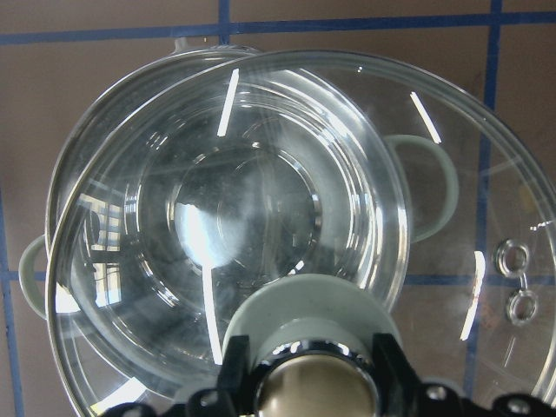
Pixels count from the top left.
[request] how far away is pixel (530, 107) from the camera in this shot
Use meters. Round it. Just the number.
[reply] 0.36
[request] Tell me the distance from the camera to pixel (3, 136). Use meters. Round it. Just the number.
[reply] 0.40
[request] What's the z-distance of pixel (2, 63) from the camera (meters)? Round it. Just the number.
[reply] 0.39
